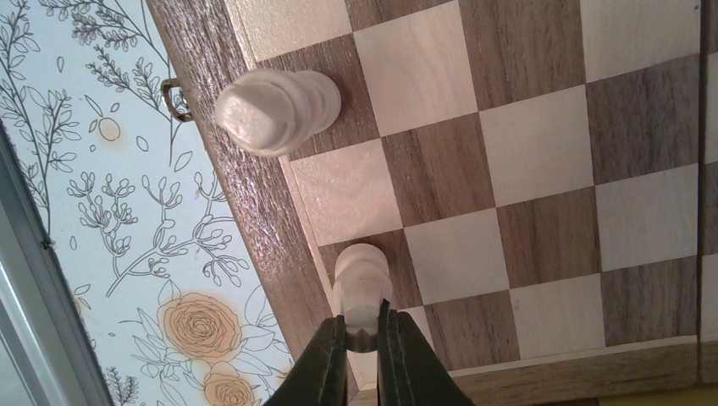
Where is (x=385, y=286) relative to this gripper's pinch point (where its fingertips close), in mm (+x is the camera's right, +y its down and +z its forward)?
(6, -9, 16)

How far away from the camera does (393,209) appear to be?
11.8 cm

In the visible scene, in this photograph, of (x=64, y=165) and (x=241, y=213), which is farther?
(x=64, y=165)

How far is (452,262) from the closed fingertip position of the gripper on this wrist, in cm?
4.3

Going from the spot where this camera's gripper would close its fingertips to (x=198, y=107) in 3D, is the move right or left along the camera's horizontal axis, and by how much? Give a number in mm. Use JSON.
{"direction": "left", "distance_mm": 53}

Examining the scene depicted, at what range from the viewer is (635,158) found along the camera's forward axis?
0.11m

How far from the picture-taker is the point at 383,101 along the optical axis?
108 mm

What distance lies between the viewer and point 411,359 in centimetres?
6.7

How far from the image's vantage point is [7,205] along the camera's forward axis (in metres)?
0.16

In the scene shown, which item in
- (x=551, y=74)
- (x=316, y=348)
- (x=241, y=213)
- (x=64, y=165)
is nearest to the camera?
(x=316, y=348)

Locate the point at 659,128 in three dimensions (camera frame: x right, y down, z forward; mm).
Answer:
(86, -22, 103)

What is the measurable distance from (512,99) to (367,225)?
0.191 feet

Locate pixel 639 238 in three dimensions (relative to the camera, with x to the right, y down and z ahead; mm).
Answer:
(88, 10, 114)

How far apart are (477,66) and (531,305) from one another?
0.269 feet

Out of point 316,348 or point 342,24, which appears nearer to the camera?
point 316,348

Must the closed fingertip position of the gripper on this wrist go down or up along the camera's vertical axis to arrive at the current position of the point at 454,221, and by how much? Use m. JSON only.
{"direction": "up", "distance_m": 0.029}

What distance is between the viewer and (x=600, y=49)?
0.10 meters

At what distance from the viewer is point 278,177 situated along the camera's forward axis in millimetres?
118

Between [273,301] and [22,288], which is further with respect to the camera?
[22,288]

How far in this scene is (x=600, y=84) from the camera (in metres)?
0.10

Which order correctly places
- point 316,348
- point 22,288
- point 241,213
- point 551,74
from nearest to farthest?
point 316,348 < point 551,74 < point 241,213 < point 22,288

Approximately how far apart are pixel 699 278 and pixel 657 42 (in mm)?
77

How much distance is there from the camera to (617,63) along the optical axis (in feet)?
0.32

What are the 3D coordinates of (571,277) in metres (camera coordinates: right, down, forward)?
(0.071, 0.024, 0.121)

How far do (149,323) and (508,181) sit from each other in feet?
0.56

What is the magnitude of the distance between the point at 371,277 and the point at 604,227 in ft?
0.25

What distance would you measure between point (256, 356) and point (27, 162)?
130 millimetres
